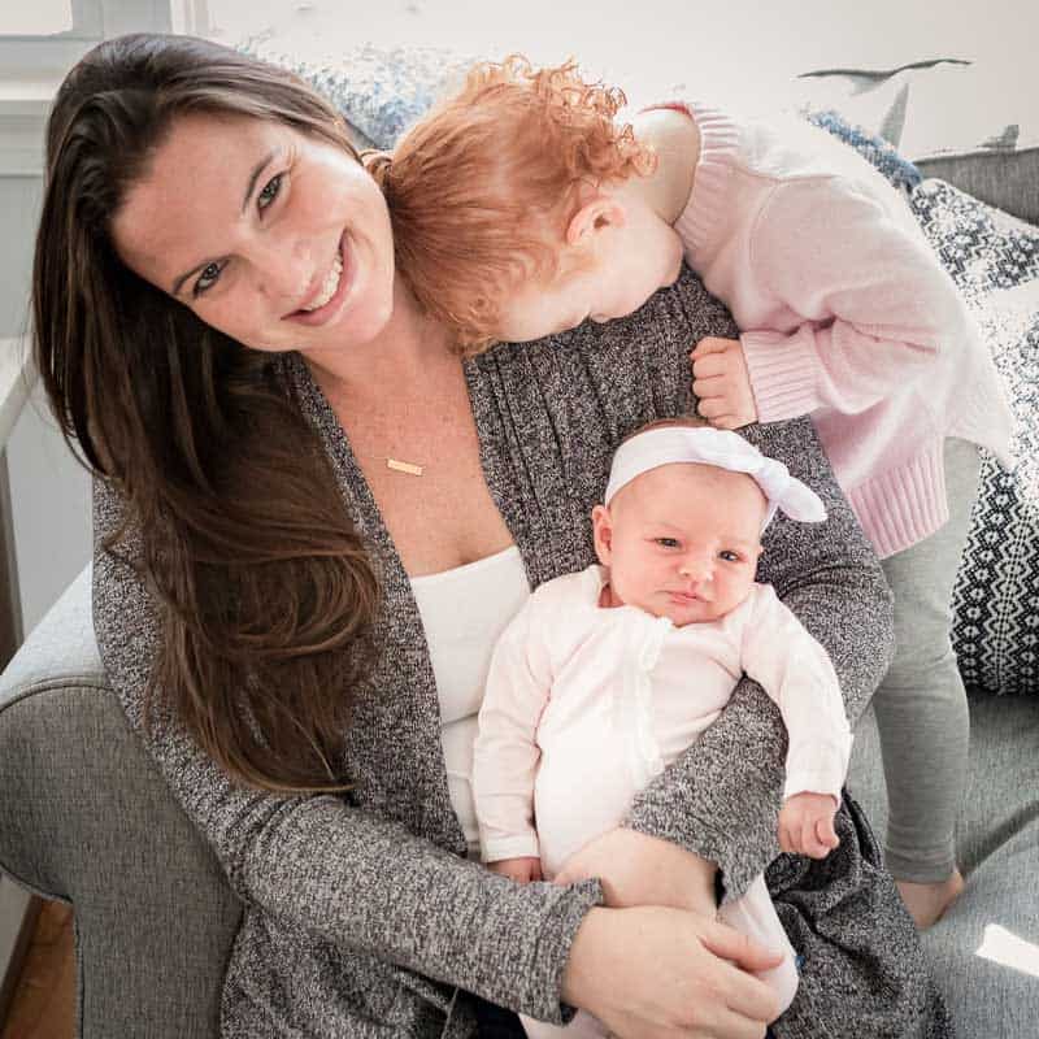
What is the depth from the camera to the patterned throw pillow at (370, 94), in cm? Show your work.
Edge pixels: (245, 48), (470, 61)
Actual size across the view ~ 30.2 cm
Size in the image = sqrt((470 - 245)**2 + (61 - 48)**2) = 225 px
Focal length ~ 1300 px
Distance = focal length * actual size / size in the image = 1300 * 30.2 / 225 = 174.5 cm
